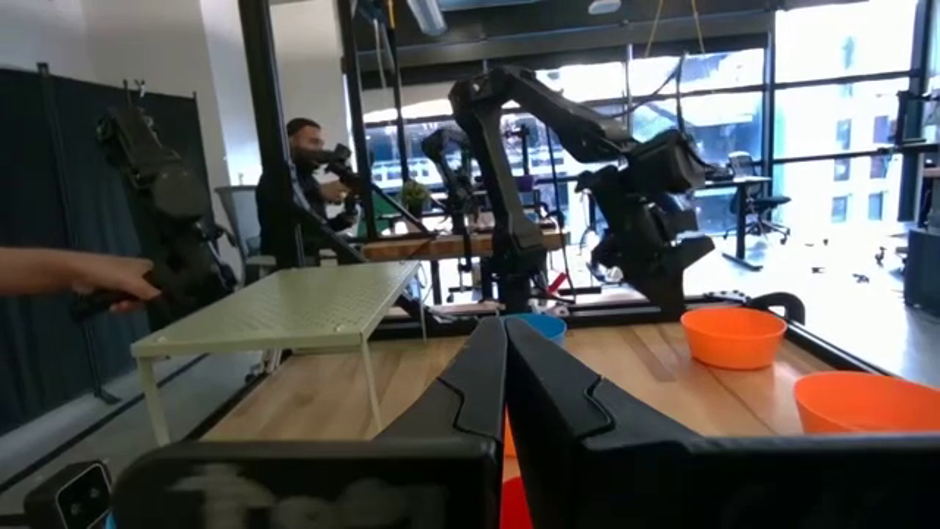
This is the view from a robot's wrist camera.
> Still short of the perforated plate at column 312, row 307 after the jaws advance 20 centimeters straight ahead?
Yep
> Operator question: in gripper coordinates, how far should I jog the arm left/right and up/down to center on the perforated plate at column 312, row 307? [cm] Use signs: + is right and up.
-17.4, -16.4
